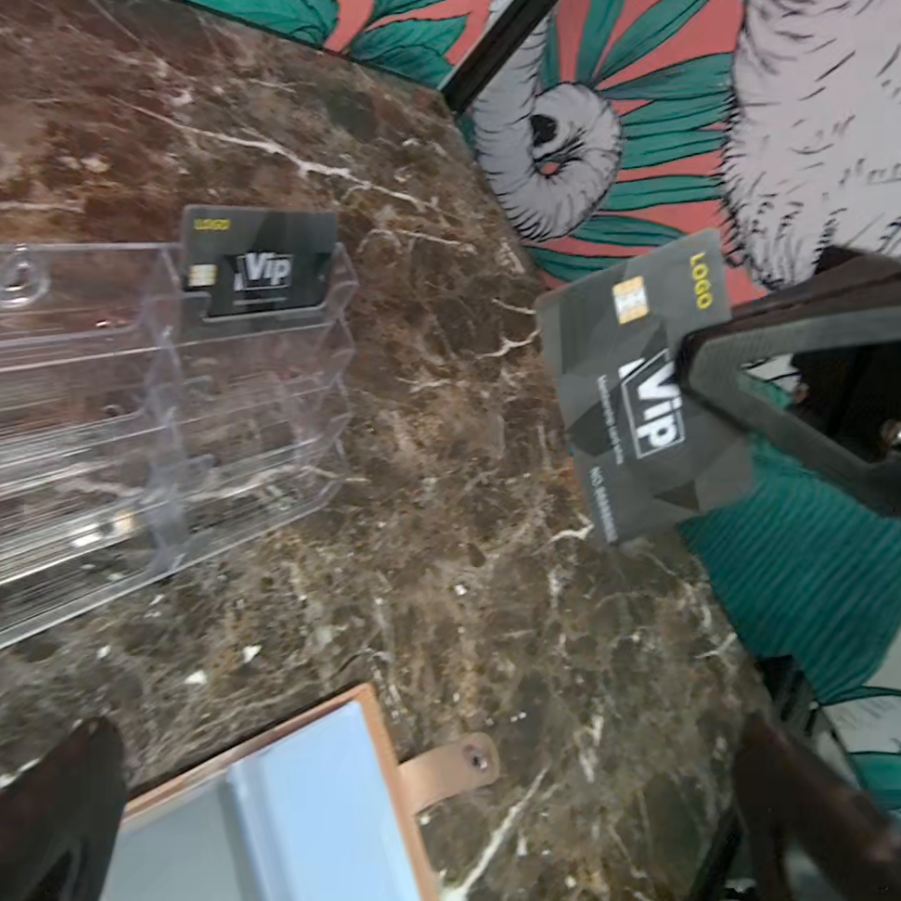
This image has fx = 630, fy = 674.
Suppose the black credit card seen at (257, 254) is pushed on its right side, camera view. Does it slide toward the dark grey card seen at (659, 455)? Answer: no
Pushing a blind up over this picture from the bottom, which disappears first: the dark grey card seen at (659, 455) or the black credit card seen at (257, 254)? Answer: the dark grey card
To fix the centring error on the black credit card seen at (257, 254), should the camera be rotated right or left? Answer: left
